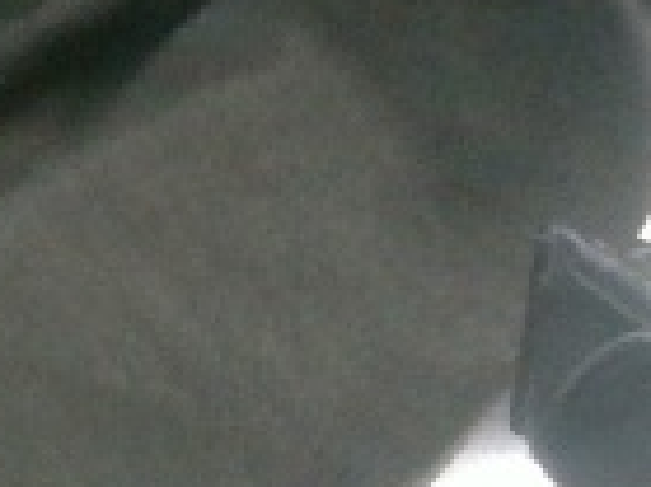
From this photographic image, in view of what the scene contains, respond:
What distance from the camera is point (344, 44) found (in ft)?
0.54

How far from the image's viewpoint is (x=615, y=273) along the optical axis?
9.6 centimetres

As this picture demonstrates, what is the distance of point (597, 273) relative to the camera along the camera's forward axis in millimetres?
98

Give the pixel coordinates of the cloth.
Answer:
(91, 353)

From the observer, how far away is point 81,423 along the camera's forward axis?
13.5cm

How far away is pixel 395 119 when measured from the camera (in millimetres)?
166

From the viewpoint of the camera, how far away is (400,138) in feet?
0.55

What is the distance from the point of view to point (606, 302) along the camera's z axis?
0.316 feet

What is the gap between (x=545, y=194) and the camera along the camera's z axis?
173mm
